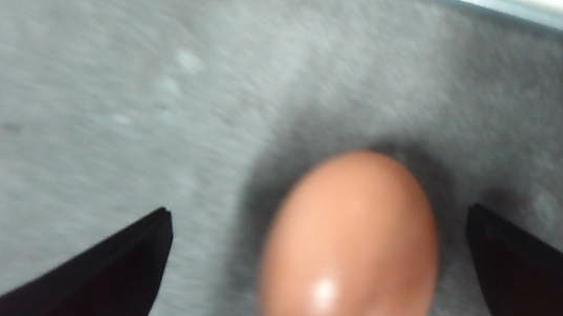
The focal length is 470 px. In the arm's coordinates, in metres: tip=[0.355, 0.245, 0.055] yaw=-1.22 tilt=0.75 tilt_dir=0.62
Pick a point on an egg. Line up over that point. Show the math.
Egg: at (348, 256)
Going straight down, the gripper lands at: (323, 221)
Error right in the picture ≈ 0.007 m
Error up in the picture ≈ -0.009 m
Picture right, in the arm's axes = (cos(yaw), sin(yaw)) = (cos(-1.22), sin(-1.22)) = (0.344, -0.939)
Picture up, in the arm's axes = (-sin(yaw), cos(yaw)) = (0.939, 0.344)
Move = error right × picture right + error up × picture up = 0.007 × (0.344, -0.939) + (-0.009) × (0.939, 0.344) = (-0.006, -0.010) m
New position = tip + move = (0.355, 0.245) + (-0.006, -0.010) = (0.349, 0.235) m
Distance to move = √((-0.006)² + (-0.010)²) = 0.012 m
Lined up before moving (within 0.02 m)? 0.012 < 0.02, so yes
